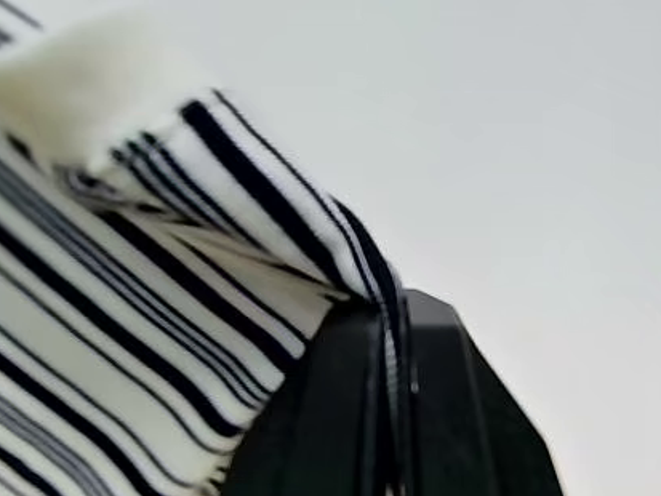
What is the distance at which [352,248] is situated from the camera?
0.077 meters

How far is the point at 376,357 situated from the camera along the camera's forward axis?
7.0cm

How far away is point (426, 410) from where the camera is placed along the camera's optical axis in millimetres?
61

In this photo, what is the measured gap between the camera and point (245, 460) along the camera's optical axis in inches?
2.36

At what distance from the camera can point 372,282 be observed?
0.276ft

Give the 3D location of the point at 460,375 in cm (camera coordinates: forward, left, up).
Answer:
(6.6, -1.8, -1.8)

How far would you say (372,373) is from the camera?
0.067 metres

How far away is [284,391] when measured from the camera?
0.217 ft

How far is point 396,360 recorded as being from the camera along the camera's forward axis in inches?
2.73

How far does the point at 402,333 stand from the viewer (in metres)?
0.073
